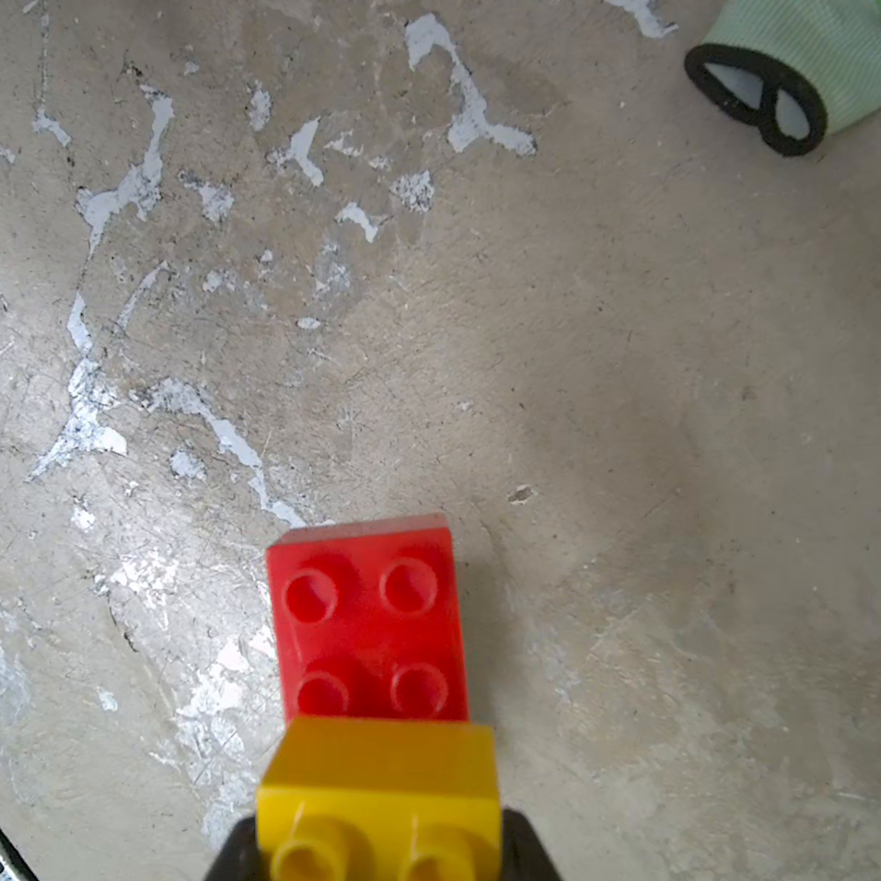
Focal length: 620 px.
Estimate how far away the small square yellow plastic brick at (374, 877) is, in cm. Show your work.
Physical size ≈ 2.9 cm
Edge pixels: (268, 876), (497, 879)
Apparent size = √((497 - 268)² + (879 - 876)²) = 229 px
Depth = focal length × physical size / apparent size = 620 × 2.9 / 229 = 7.9 cm
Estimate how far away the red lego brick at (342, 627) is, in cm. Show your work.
Physical size ≈ 3.2 cm
Edge pixels: (275, 635), (458, 616)
Apparent size = √((458 - 275)² + (635 - 616)²) = 184 px
Depth = focal length × physical size / apparent size = 620 × 3.2 / 184 = 10.8 cm
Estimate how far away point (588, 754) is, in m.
0.242
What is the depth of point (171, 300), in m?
0.236
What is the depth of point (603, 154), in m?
0.221
